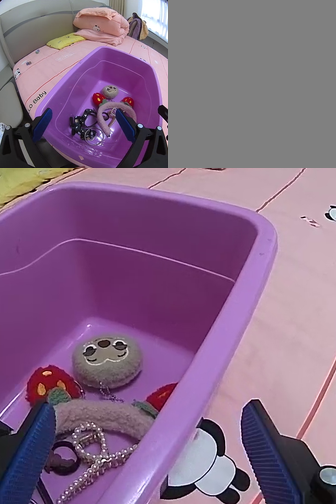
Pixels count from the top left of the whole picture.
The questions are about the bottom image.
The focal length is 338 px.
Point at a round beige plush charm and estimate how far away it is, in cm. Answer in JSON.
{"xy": [109, 362], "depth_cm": 35.4}
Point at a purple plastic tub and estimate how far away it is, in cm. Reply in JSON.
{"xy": [237, 300], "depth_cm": 19.0}
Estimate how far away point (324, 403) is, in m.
0.34
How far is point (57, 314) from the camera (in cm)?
40.8
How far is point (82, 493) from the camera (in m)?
0.29
